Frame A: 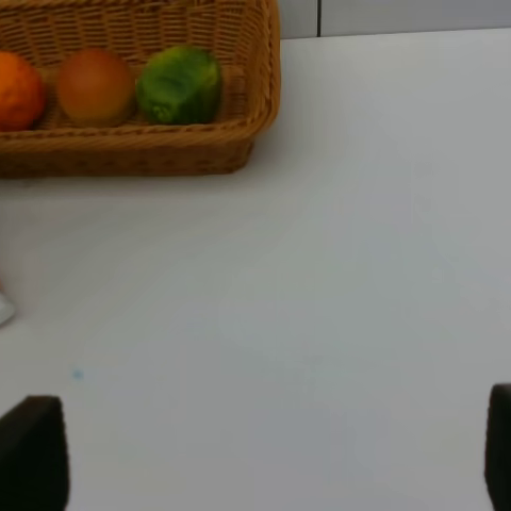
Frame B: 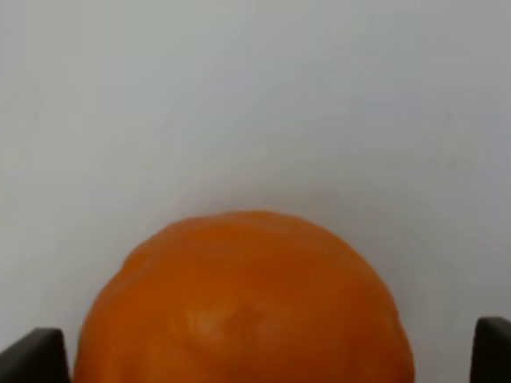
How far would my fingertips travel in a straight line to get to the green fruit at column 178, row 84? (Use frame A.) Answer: 41.0 cm.
